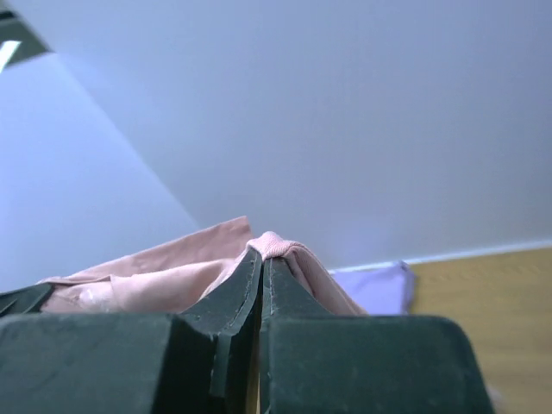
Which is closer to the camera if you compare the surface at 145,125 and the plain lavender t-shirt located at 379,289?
The plain lavender t-shirt located at 379,289

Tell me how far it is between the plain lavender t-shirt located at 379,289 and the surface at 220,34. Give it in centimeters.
68.1cm

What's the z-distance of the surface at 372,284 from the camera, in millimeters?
863mm

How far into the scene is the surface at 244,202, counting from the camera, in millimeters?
1014mm

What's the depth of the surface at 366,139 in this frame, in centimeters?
73.3cm

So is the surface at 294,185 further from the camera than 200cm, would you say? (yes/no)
No

